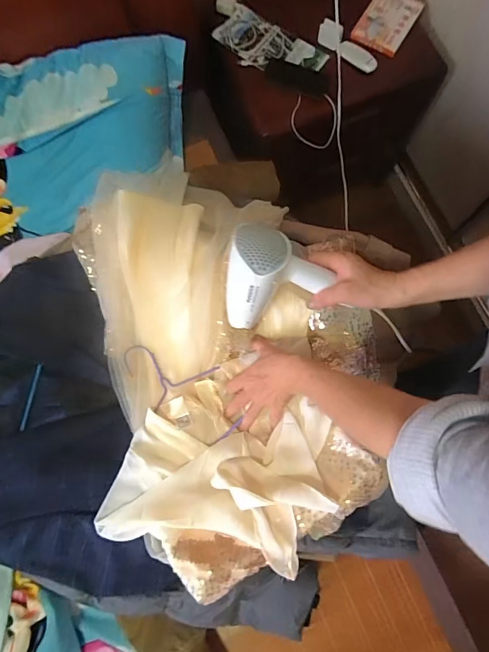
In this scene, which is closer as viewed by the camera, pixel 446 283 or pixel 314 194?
pixel 446 283

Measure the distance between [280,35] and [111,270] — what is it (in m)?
0.85

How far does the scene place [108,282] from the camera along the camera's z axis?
22.64 inches

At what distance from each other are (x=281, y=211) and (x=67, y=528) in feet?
2.02

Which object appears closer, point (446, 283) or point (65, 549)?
point (446, 283)

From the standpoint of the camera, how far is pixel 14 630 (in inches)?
20.55

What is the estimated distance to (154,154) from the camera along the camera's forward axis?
0.86 meters

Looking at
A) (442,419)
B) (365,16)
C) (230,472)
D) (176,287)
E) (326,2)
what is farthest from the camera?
(326,2)

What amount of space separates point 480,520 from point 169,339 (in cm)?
45.2

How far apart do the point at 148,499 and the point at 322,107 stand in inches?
38.32

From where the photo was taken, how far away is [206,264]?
53.5cm

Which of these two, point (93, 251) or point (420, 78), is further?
point (420, 78)

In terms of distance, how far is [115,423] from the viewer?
22.38 inches

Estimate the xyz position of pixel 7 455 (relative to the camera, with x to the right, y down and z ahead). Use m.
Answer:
(-0.352, 0.194, 0.519)

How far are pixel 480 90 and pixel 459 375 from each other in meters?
0.83

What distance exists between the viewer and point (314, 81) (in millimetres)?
969

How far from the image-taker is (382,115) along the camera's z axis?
1052 mm

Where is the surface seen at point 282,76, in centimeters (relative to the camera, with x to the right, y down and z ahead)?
(9.9, -63.5, 97.0)

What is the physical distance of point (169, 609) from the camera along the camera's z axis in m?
0.56

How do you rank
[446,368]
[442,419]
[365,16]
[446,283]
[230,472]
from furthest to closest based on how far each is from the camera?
1. [365,16]
2. [446,368]
3. [230,472]
4. [446,283]
5. [442,419]

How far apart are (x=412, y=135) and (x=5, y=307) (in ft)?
4.05

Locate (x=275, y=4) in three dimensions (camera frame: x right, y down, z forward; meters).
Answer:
(0.086, -0.882, 1.057)

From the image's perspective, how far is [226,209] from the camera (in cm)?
59.1
